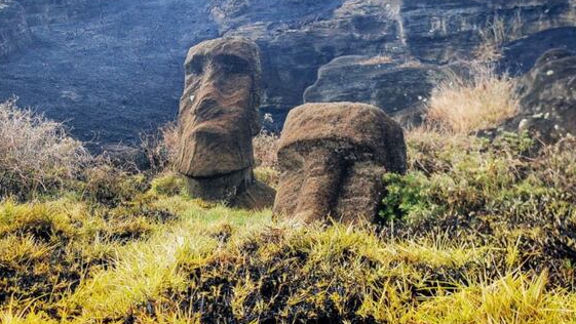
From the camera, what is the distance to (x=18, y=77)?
43.6 ft

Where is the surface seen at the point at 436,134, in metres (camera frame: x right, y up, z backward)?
(2.70, 0.50, -8.33)

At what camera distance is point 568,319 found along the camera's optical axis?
1707mm

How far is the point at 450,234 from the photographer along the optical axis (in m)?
2.91

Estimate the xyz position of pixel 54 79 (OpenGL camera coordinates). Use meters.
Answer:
(-6.95, 2.47, -13.63)

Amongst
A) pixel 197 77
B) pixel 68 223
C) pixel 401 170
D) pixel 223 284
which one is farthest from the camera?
pixel 197 77

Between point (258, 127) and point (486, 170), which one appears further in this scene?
point (258, 127)

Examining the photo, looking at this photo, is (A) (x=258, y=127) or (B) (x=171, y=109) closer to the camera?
(A) (x=258, y=127)

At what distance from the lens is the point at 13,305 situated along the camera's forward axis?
2110 millimetres

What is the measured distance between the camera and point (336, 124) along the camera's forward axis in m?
4.23

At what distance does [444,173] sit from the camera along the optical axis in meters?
4.73

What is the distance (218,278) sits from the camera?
7.72ft

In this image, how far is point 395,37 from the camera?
1642 centimetres

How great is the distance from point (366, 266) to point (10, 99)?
39.6 ft

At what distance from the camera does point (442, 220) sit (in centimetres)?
316

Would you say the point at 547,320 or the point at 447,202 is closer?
the point at 547,320

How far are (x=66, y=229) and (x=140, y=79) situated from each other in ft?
40.9

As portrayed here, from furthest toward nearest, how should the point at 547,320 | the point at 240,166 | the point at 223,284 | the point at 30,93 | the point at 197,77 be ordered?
the point at 30,93
the point at 197,77
the point at 240,166
the point at 223,284
the point at 547,320

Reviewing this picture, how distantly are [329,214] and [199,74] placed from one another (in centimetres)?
464

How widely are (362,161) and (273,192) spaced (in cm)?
298

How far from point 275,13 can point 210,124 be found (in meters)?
14.6

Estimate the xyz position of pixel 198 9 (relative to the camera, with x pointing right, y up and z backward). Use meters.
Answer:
(-4.13, 7.05, -20.93)

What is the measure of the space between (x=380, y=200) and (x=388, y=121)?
2.99 ft
